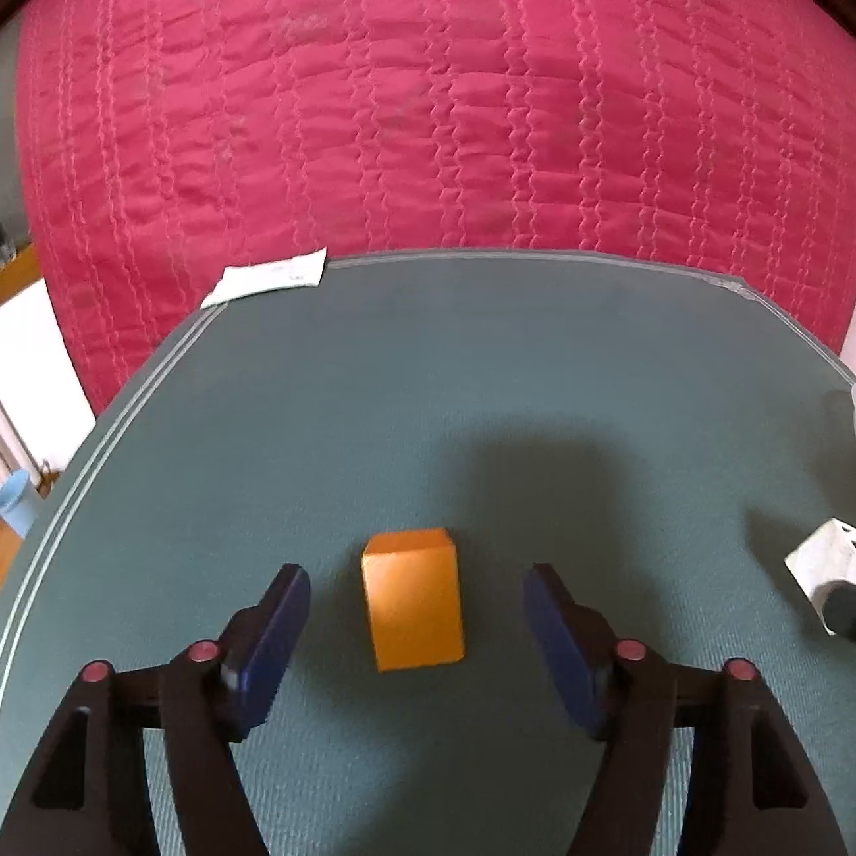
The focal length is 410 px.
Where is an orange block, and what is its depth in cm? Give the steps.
Position in the image: (412, 602)
Edges: (366, 604), (460, 594)
Apparent span = √((460 - 366)² + (604 - 594)²) = 95 px
Actual span ≈ 2.9 cm
Depth = focal length × actual span / apparent span = 410 × 2.9 / 95 = 12.5 cm
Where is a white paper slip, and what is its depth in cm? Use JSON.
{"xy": [269, 280], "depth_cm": 41.6}
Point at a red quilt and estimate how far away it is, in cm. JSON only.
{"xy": [451, 132], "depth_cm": 39.1}
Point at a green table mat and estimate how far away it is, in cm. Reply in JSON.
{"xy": [482, 369], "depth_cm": 25.1}
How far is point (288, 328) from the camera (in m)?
0.318
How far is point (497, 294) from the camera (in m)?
0.345
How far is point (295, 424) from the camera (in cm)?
22.2
